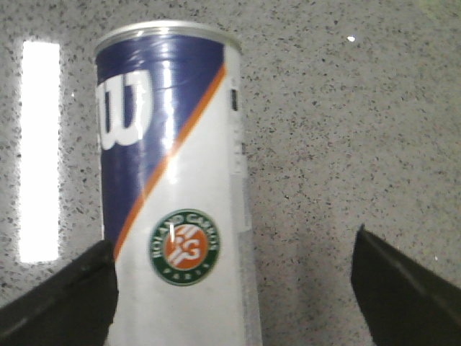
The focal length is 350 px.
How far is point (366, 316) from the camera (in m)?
0.107
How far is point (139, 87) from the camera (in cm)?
11.8
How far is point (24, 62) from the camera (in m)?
0.199
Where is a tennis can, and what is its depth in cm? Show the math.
Location: (172, 180)
Edges: (102, 187), (246, 182)
Size in pixels = sqrt((246 - 102)^2 + (187 - 182)^2) = 144 px
Physical size ≈ 5.2 cm
Distance from the camera = focal length * physical size / size in pixels = 350 * 5.2 / 144 = 12.6 cm
